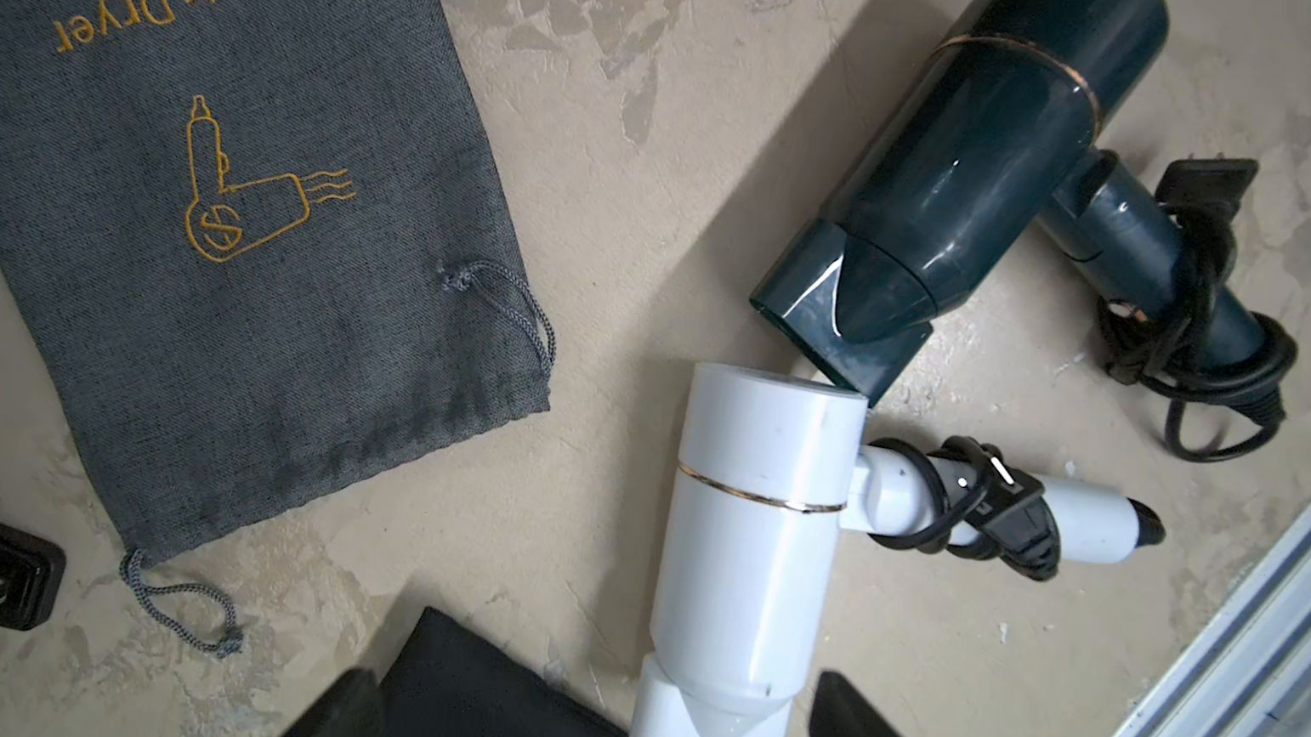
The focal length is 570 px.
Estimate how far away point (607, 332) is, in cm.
25.7
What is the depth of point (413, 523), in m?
0.26
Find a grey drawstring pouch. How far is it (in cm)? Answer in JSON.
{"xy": [180, 55], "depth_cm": 23.2}
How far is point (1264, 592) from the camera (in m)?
0.29
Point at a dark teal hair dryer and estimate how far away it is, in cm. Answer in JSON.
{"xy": [985, 157], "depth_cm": 20.1}
